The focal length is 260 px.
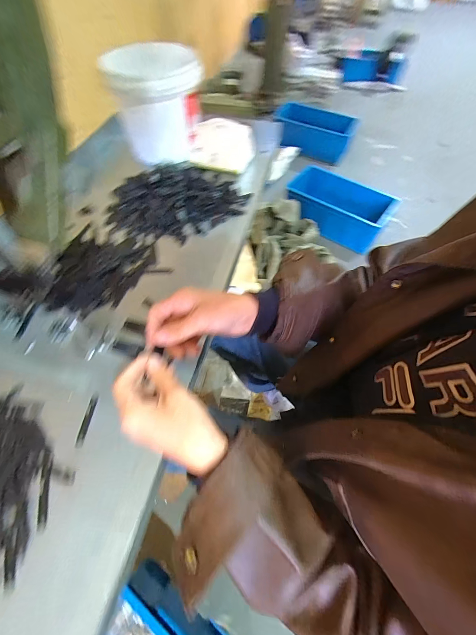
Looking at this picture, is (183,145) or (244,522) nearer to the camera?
(244,522)

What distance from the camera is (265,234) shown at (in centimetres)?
146.7

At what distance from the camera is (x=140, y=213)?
0.479 metres

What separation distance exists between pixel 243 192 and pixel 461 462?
1.722ft

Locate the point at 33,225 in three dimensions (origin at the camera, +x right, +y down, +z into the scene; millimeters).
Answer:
(-190, -86, 241)

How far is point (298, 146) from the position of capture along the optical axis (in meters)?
1.996

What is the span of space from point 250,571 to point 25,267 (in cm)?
33.2

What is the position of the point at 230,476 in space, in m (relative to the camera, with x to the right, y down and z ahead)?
(-0.006, 0.122, 0.200)

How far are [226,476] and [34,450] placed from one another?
0.238m

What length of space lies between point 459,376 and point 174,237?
42.8cm

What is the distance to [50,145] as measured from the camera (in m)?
0.198

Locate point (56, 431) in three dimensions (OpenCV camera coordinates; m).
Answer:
(-0.212, 0.133, 0.303)

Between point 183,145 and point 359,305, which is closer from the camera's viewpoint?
point 359,305

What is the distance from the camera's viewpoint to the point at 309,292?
0.286 metres

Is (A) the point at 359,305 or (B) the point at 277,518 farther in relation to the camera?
(A) the point at 359,305

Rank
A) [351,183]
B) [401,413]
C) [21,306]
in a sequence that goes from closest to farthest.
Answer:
[401,413] < [21,306] < [351,183]

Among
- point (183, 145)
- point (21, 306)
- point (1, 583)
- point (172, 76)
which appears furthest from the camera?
point (183, 145)

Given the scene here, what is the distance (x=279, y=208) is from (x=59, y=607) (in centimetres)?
147.2

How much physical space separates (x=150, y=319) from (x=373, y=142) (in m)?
2.571

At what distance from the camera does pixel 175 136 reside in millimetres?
554

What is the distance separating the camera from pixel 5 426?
0.300m

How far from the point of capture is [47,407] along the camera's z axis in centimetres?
31.7

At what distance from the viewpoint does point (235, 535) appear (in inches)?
7.11
